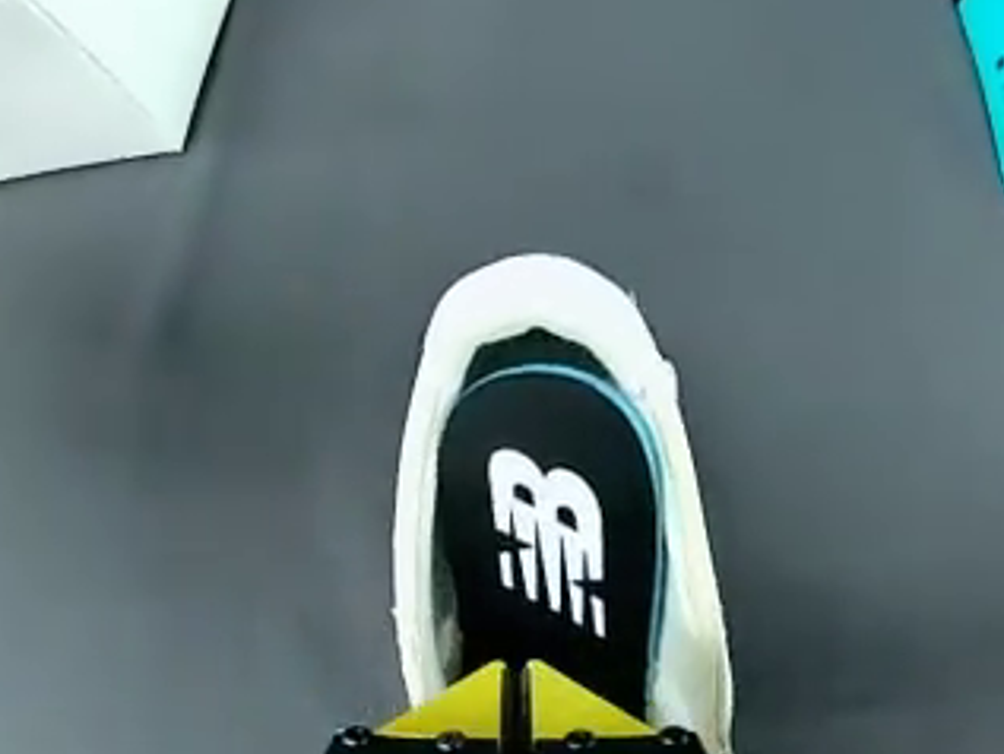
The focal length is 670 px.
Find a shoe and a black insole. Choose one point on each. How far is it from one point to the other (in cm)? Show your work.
Shoe: pixel (552, 543), depth ≈ 17.2 cm
Black insole: pixel (546, 473), depth ≈ 16.4 cm
Offset across the image ≈ 1.9 cm
Depth offset = 17.2 - 16.4 = 0.8 cm
Total distance = √(offset across the image² + depth offset²) = √(1.9² + 0.8²) = 2.1 cm
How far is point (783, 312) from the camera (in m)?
0.245
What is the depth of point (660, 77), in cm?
25.8
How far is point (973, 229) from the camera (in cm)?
24.6
